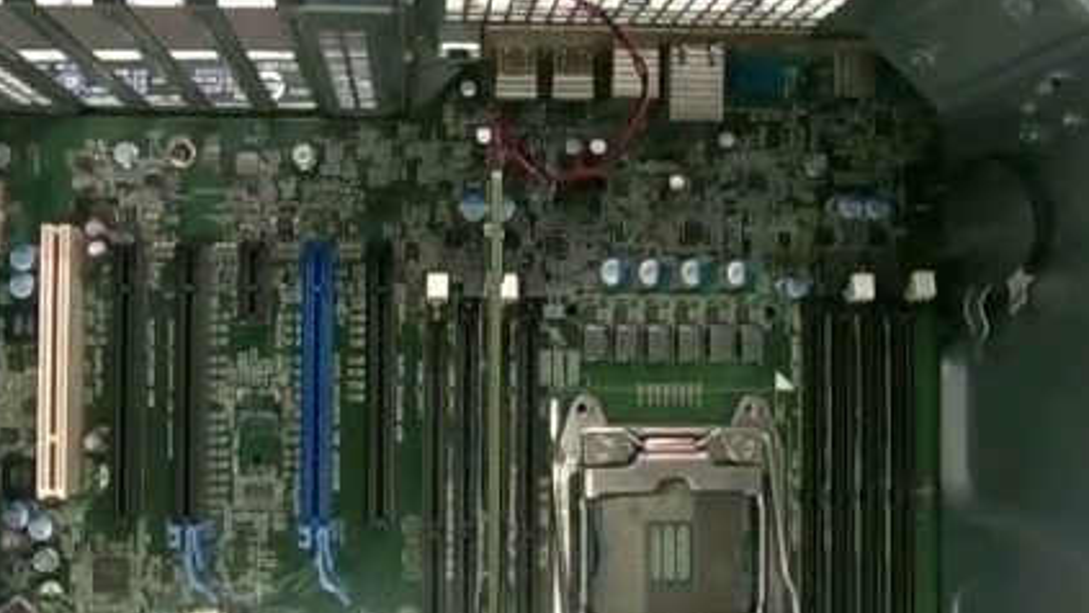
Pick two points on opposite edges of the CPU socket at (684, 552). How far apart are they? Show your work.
True size ≈ 7.6 cm
Edges: (557, 552), (786, 552)
Apparent size = 786 - 557 = 229 px
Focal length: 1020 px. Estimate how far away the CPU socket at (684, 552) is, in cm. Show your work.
Distance = focal length × true size / apparent size = 1020 × 7.6 / 229 = 33.9 cm
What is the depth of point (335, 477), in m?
0.33
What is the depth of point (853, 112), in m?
0.34
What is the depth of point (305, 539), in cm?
32.0
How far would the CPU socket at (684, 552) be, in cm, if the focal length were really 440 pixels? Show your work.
Distance = focal length × true size / apparent size = 440 × 7.6 / 229 = 14.6 cm
